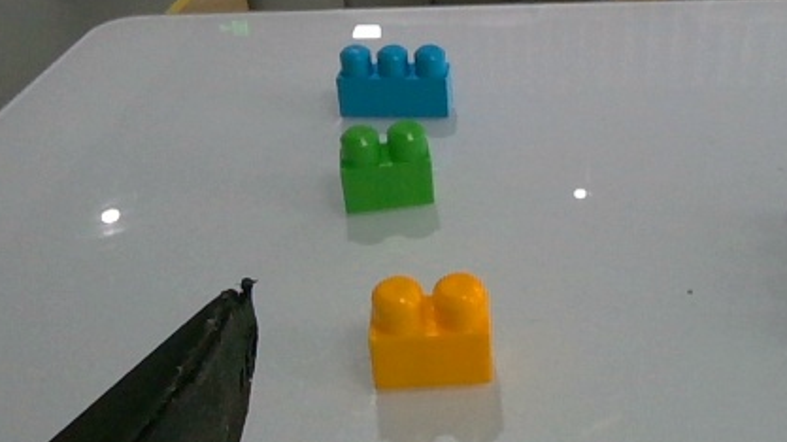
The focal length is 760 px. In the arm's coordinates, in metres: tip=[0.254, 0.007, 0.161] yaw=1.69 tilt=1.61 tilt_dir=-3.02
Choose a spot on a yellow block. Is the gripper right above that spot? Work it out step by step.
Yellow block: pixel (431, 331)
Where the gripper would land: below the image
Error right in the image ≈ -0.025 m
Error up in the image ≈ 0.210 m
Image right, in the arm's axes = (cos(yaw), sin(yaw)) = (cos(1.69), sin(1.69)) = (-0.119, 0.993)
Image up, in the arm's axes = (-sin(yaw), cos(yaw)) = (-0.993, -0.119)
Move = error right * image right + error up * image up = -0.025 * (-0.119, 0.993) + 0.210 * (-0.993, -0.119) = (-0.206, -0.050) m
New position = tip + move = (0.254, 0.007) + (-0.206, -0.050) = (0.048, -0.043) m
Length of the move = sqrt((-0.206)^2 + (-0.050)^2) = 0.212 m
Lined up (within 0.02 m)? 0.212 >= 0.02, so no
